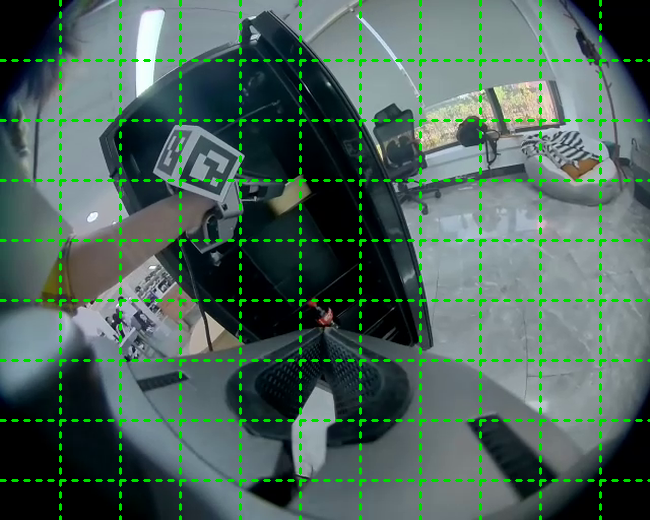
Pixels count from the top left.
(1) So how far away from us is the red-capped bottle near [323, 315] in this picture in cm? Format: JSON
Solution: {"answer_cm": 46.3}
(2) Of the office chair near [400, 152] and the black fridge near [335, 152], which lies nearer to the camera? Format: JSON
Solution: {"answer": "black fridge"}
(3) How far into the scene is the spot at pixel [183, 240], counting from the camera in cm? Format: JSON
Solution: {"answer_cm": 22.5}
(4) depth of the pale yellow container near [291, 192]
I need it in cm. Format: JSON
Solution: {"answer_cm": 31.0}
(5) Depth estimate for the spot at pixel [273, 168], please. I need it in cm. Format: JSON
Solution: {"answer_cm": 45.7}
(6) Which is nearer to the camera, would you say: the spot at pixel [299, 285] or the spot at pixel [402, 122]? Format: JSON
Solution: {"answer": "spot at pixel [299, 285]"}
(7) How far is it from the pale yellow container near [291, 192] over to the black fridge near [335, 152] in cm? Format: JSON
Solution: {"answer_cm": 12.7}
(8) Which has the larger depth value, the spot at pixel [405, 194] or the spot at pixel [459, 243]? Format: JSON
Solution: {"answer": "spot at pixel [405, 194]"}
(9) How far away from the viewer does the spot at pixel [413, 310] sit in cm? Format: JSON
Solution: {"answer_cm": 37.1}
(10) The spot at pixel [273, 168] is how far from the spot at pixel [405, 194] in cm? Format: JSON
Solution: {"answer_cm": 146.3}
